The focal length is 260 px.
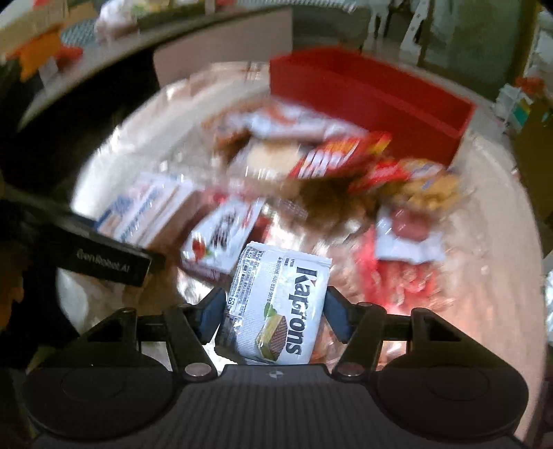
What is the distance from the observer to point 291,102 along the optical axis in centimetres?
34.4

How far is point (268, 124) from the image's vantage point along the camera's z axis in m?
0.230

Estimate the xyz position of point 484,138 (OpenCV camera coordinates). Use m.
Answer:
(0.398, -0.183, 0.348)

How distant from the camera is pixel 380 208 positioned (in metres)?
0.240

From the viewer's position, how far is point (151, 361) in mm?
54

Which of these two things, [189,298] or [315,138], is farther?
[315,138]

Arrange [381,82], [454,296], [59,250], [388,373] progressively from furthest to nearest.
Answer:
1. [381,82]
2. [454,296]
3. [59,250]
4. [388,373]

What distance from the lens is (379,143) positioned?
20.8 centimetres

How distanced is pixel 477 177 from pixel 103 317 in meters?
0.485

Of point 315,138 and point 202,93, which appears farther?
point 202,93

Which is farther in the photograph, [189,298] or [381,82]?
[381,82]

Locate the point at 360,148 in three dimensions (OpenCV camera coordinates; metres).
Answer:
(0.070, -0.072, 0.201)

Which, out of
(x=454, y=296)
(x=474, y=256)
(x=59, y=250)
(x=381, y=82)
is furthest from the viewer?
(x=381, y=82)

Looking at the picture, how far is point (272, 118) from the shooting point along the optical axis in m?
0.240

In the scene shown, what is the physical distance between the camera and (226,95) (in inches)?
14.99

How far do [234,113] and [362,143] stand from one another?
0.168 meters

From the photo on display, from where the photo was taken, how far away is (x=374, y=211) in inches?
9.52

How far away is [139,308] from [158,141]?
8.98 inches

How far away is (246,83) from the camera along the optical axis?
410 millimetres

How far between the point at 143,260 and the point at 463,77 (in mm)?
2067

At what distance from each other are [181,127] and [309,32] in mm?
757

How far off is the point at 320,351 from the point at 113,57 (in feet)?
1.510

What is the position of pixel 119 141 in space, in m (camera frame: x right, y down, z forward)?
(-0.226, -0.134, 0.304)
